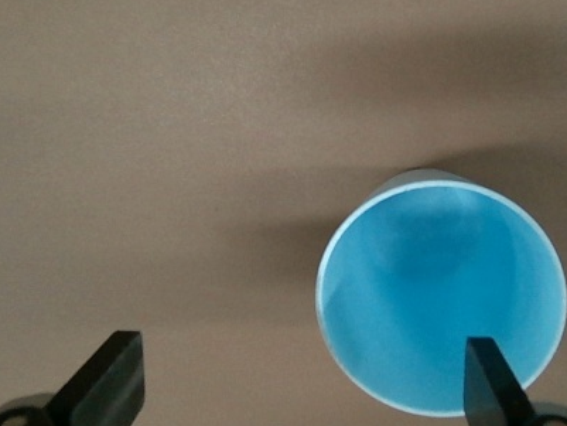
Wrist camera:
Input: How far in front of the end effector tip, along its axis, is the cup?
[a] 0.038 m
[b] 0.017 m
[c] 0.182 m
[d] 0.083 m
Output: [d]
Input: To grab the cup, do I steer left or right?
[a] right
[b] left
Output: [a]
